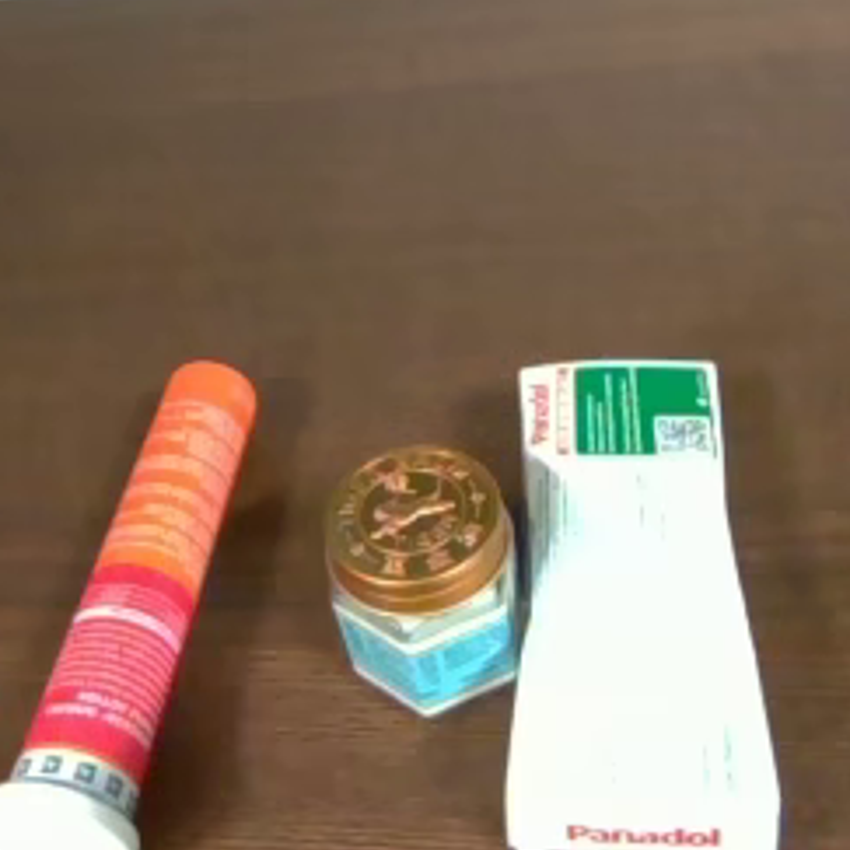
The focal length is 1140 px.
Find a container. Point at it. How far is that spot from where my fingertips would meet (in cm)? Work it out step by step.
Where the fingertips would meet: pixel (379, 713), depth ≈ 9.5 cm
Container: pixel (425, 575), depth ≈ 23.4 cm
Ahead = object depth − fingertip depth = 23.4 − 9.5 = 13.9 cm
Right of the fingertips ≈ 0.8 cm
Down from the fingertips ≈ 2.1 cm
Total distance = √(ahead² + right² + down²) = √(13.9² + 0.8² + 2.1²) = 14.1 cm
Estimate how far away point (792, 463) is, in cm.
30.1
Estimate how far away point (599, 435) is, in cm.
27.9
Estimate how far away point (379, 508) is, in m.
0.25
